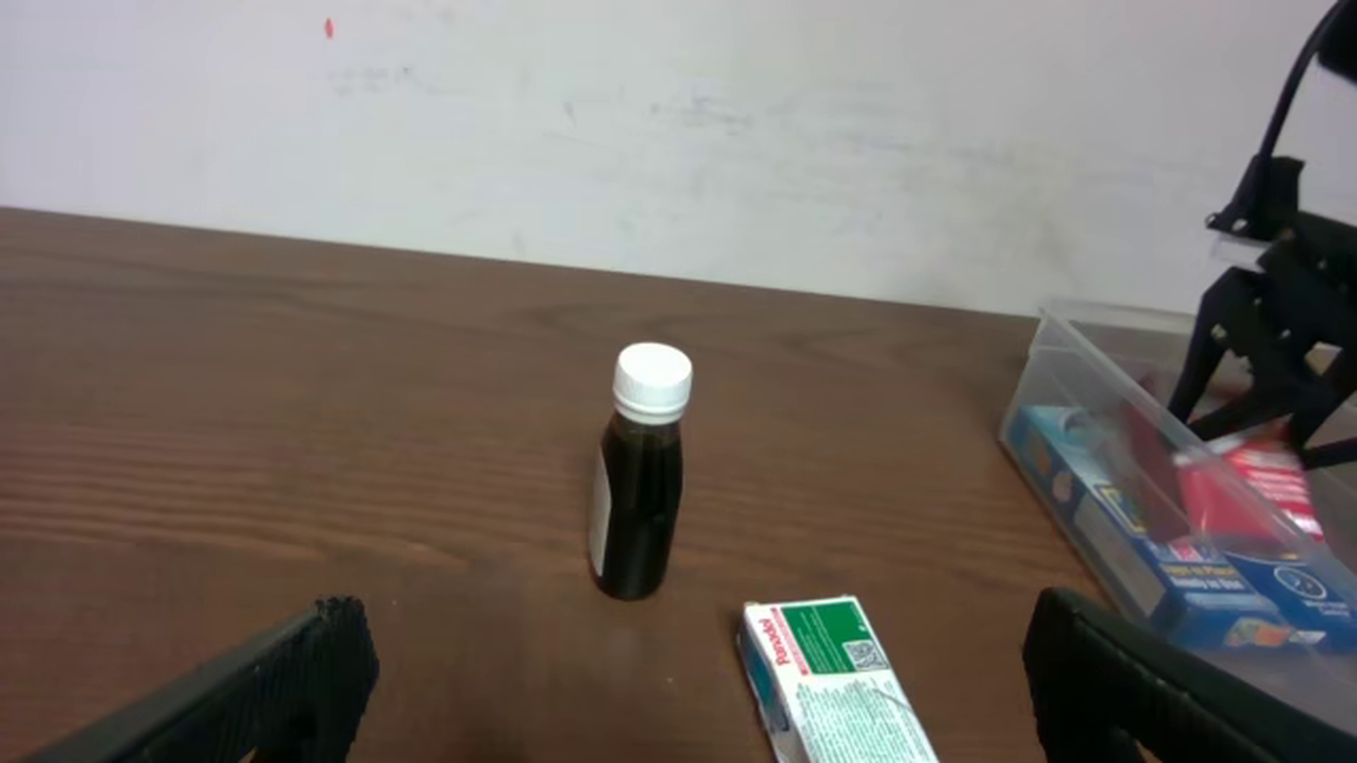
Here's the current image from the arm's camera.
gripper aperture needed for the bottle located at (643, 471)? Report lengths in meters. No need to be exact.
roughly 0.04 meters
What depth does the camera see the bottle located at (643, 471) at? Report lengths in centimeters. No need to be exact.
About 28 centimeters.
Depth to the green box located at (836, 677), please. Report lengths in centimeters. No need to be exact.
25 centimeters.
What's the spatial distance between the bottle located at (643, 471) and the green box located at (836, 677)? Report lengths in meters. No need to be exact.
Just about 0.11 meters.
